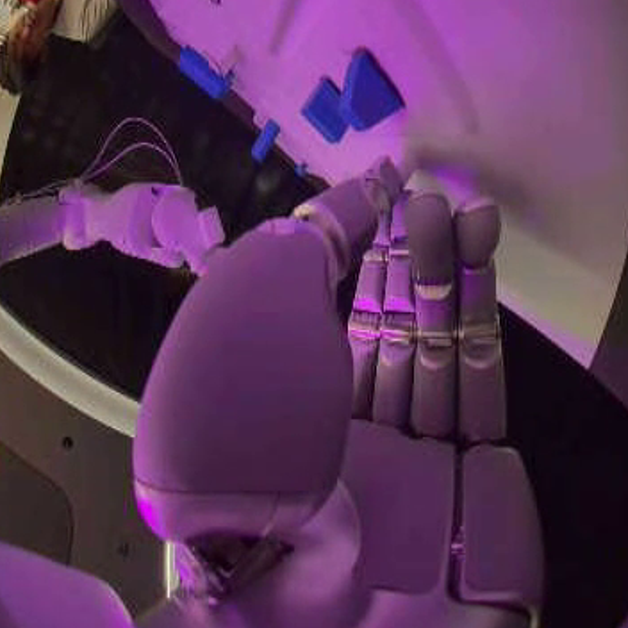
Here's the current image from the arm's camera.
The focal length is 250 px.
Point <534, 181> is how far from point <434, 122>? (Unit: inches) 1.6 inches.
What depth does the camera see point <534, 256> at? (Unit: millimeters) 88 millimeters.
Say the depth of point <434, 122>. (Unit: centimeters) 6.6 centimeters.
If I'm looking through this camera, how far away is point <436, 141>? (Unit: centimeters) 8.5 centimeters.
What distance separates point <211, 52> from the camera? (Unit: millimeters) 130 millimeters.
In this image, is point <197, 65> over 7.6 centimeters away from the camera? Yes.
